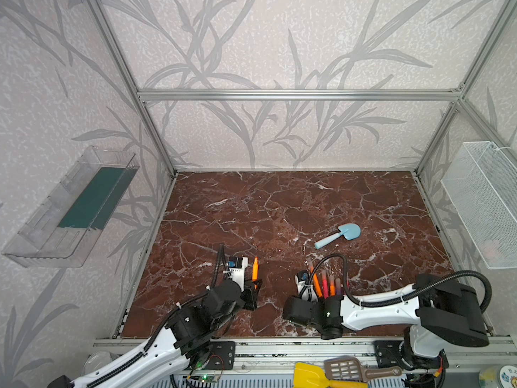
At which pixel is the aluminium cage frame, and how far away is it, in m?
(304, 347), 0.781 m
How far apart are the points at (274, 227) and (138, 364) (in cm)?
61.9
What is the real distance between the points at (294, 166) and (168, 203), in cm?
59.9
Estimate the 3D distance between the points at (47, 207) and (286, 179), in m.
0.83
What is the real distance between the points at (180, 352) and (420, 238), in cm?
89.5
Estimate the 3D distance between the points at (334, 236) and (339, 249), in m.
0.06
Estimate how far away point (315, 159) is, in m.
1.24
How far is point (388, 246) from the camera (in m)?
0.99
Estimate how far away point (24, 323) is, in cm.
57.0
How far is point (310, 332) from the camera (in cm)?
79.5
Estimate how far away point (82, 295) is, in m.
0.74
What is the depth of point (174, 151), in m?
1.19
